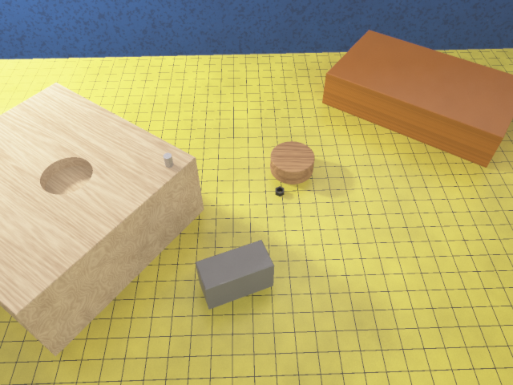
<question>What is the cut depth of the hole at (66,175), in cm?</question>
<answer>approximately 1.2 centimeters</answer>
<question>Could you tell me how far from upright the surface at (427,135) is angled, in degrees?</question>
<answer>approximately 0 degrees</answer>
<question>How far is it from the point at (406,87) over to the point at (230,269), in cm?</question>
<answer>approximately 31.7 centimeters</answer>
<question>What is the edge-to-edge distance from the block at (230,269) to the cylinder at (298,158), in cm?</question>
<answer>approximately 10.4 centimeters</answer>
